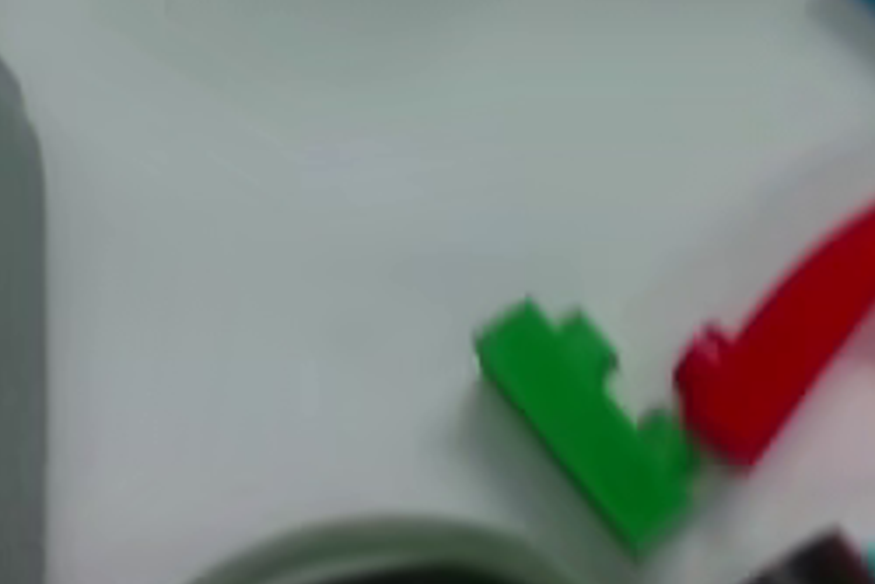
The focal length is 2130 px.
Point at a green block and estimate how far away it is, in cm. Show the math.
Position in the image: (547, 365)
Edges: (509, 313), (682, 520)
Span in the image = √((682 − 509)² + (520 − 313)²) = 270 px
Actual span ≈ 3.2 cm
Distance = focal length × actual span ÷ span in the image = 2130 × 3.2 ÷ 270 = 25.2 cm
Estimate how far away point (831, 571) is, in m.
0.23
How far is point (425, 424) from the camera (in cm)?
27.3
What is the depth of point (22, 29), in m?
0.31
